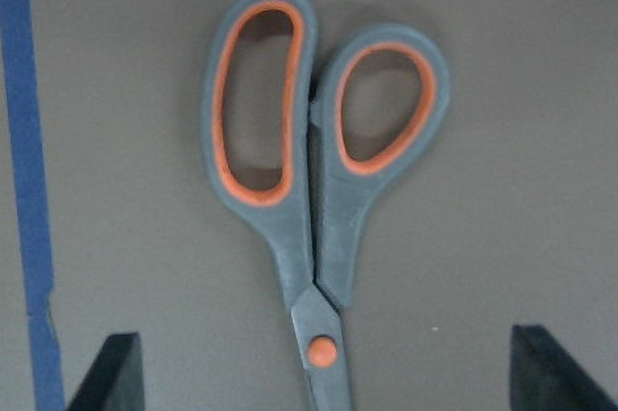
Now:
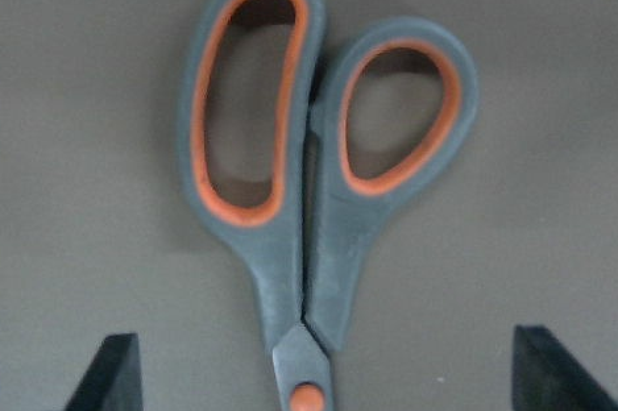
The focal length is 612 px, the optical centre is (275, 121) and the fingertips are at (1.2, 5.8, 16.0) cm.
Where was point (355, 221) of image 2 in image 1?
[353, 197]
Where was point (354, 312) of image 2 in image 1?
[358, 273]
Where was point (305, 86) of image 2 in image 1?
[304, 86]
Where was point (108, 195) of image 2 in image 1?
[145, 187]
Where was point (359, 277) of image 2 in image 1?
[359, 243]
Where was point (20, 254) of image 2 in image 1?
[74, 240]
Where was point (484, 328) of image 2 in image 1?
[469, 284]
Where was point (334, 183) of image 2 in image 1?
[333, 166]
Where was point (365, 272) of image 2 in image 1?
[365, 239]
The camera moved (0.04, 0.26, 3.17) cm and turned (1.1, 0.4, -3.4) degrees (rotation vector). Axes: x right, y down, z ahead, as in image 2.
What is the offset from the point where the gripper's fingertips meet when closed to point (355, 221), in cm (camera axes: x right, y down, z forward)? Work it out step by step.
Same point in image 1: (353, 197)
Lens distortion: small
Corrected for the turn = (353, 197) rotated by (-1.1, -0.4, 3.4) degrees = (344, 213)
Disparity in x = 344 - 355 = -11 px
Pixels from centre = 344 - 275 = 69 px
Depth = (focal length * move right - pixels from centre * move ahead) / disparity = (612 * 0.04 - 69 * 3.17) / (-11) = (24.48 - 218.73) / (-11) = -194.25 / (-11) = 17.7 cm
Right of the camera = (x - centre x) * depth / focal length = (355 - 275) * 17.7 / 612 = 2.3 cm
Down from the camera = (y - centre y) * depth / focal length = (221 - 121) * 17.7 / 612 = 2.9 cm
From the fingertips = (right, down, depth) - fingertips = (2.3, 2.9, 17.7) - (1.2, 5.8, 16.0) = (1.1, -2.9, 1.7) cm
Between the fingers? no
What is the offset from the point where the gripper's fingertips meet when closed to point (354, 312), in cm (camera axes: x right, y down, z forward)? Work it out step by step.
Same point in image 1: (358, 273)
Lens distortion: small
Corrected for the turn = (358, 273) rotated by (-1.1, -0.4, 3.4) degrees = (345, 290)
Disparity in y = 290 - 312 = -22 px
Pixels from centre = 290 - 121 = 169 px
Depth = (focal length * move down - pixels from centre * move ahead) / disparity = (612 * 0.26 - 169 * 3.17) / (-22) = (159.12 - 535.73) / (-22) = -376.61 / (-22) = 17.1 cm
Right of the camera = (x - centre x) * depth / focal length = (354 - 275) * 17.1 / 612 = 2.2 cm
Down from the camera = (y - centre y) * depth / focal length = (312 - 121) * 17.1 / 612 = 5.3 cm
From the fingertips = (right, down, depth) - fingertips = (2.2, 5.3, 17.1) - (1.2, 5.8, 16.0) = (1.0, -0.5, 1.1) cm
Between the fingers? maybe
